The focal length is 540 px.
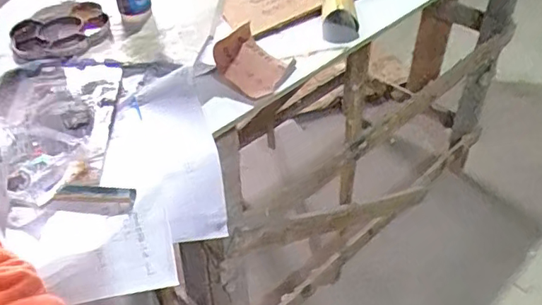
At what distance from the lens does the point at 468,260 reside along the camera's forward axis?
155.6 centimetres

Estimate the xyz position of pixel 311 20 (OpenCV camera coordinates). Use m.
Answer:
(0.068, -0.220, 0.893)

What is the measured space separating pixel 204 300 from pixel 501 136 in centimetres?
112.8

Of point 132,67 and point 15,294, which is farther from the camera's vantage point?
point 132,67

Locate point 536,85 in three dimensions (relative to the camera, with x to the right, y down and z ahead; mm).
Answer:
(992, -251, 2009)

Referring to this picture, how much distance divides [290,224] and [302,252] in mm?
469

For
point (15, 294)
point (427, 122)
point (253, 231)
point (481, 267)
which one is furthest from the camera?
point (427, 122)

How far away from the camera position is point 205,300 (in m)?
1.128

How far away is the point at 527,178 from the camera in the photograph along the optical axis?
1.698 meters

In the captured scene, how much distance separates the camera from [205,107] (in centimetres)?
72.7

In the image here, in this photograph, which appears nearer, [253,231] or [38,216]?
[38,216]

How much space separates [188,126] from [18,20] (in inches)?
14.58

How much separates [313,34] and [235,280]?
473 mm

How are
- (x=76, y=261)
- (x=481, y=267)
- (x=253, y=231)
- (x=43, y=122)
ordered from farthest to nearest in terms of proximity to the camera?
(x=481, y=267) > (x=253, y=231) > (x=43, y=122) > (x=76, y=261)

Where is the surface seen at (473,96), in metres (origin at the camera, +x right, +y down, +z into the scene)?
(0.574, -0.159, 1.525)

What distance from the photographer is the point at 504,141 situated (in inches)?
68.12

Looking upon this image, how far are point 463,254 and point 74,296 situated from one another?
1292 millimetres

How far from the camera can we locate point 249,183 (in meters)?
1.748

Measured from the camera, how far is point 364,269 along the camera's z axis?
1.374 metres

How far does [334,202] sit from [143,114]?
495 mm

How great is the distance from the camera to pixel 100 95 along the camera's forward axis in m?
0.733

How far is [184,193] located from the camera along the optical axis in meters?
0.630

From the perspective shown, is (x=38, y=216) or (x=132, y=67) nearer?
(x=38, y=216)
